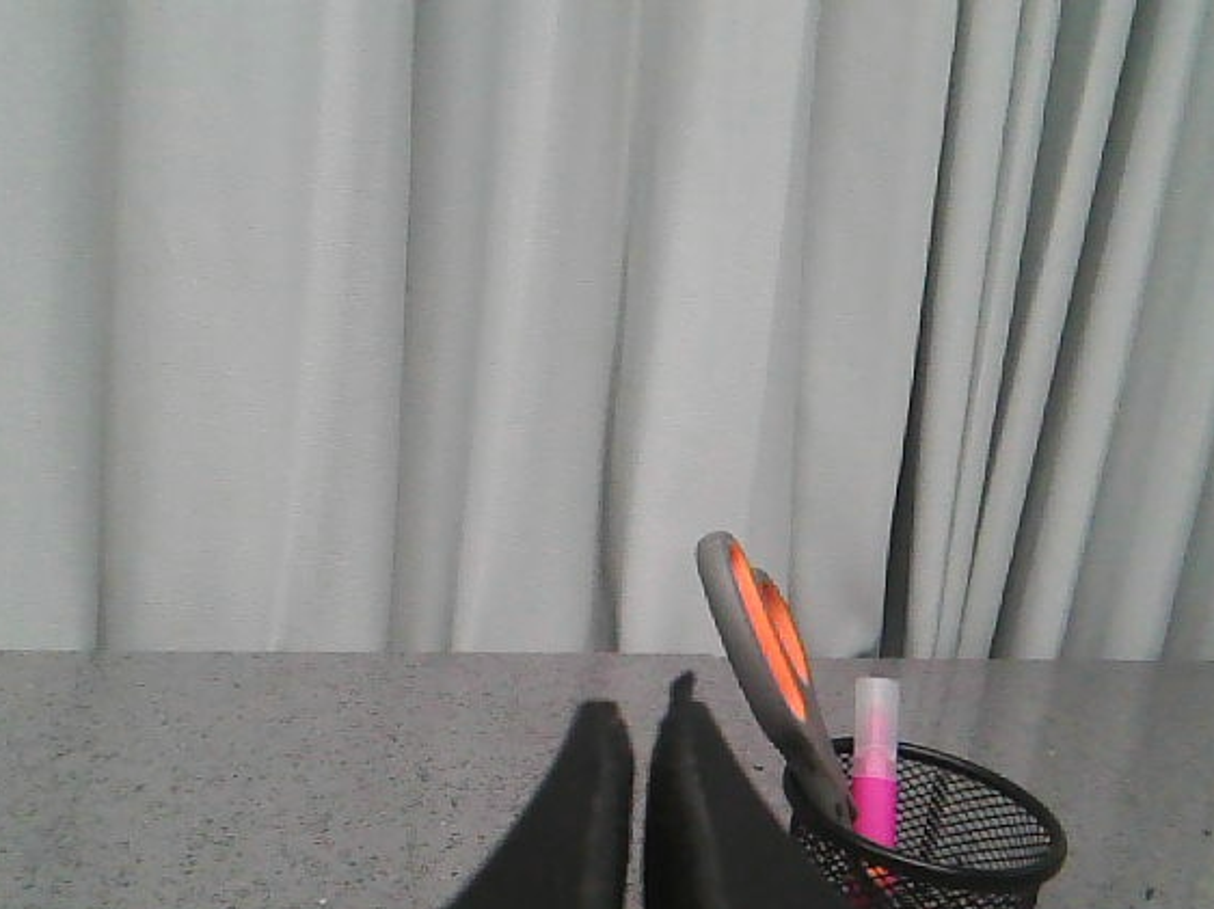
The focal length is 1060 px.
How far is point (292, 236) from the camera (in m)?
0.570
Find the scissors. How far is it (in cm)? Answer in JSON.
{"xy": [754, 616], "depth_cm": 33.9}
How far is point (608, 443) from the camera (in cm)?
70.2
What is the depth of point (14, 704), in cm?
51.6
